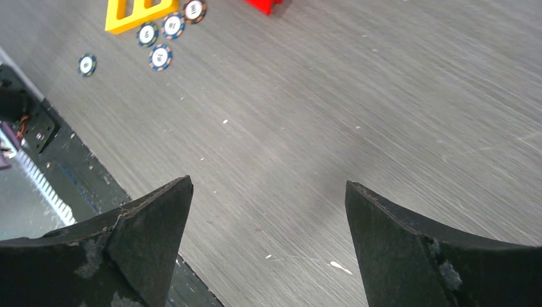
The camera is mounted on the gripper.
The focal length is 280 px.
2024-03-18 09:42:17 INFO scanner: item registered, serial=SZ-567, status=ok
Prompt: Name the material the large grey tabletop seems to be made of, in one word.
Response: Wood

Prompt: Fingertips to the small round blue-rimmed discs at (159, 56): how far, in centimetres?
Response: 35.7

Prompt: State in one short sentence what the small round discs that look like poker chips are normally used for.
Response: They are normally used for placing bets in games such as poker.

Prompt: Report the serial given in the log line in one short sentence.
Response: The serial in the log line is SZ-567.

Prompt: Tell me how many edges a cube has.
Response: Twelve edges

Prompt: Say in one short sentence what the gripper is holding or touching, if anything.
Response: The gripper isn't holding anything, as the space between its fingers is empty.

